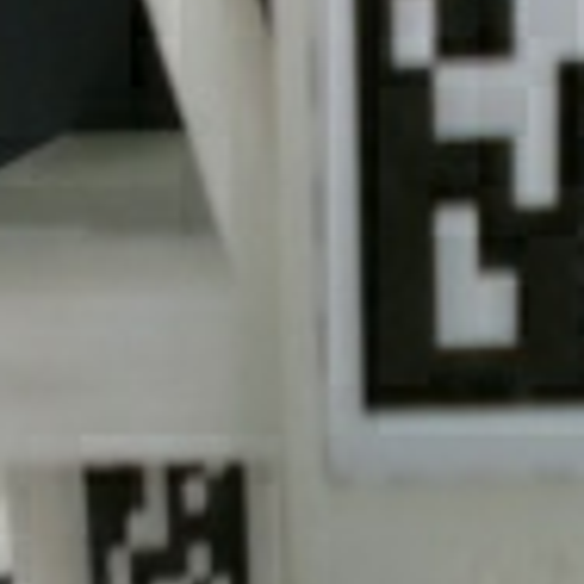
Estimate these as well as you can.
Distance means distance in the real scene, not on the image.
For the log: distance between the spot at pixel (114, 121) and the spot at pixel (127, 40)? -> 1.0 centimeters
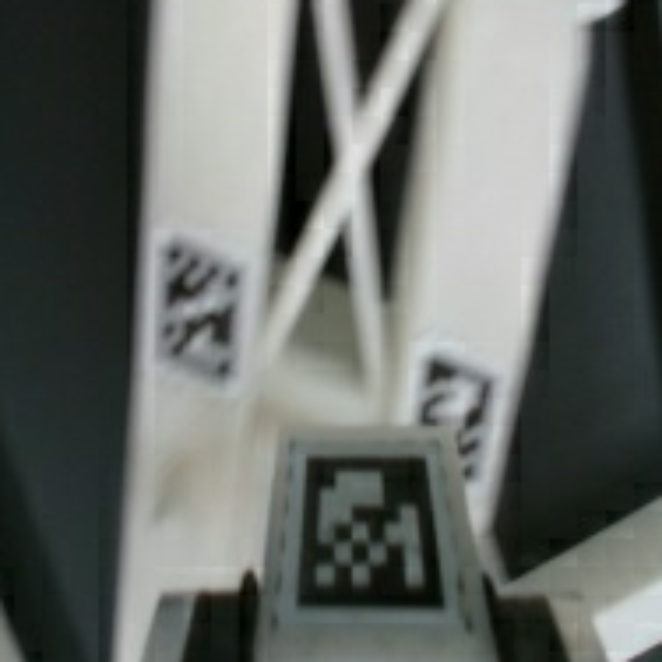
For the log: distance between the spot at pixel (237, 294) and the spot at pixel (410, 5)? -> 12.2 centimeters
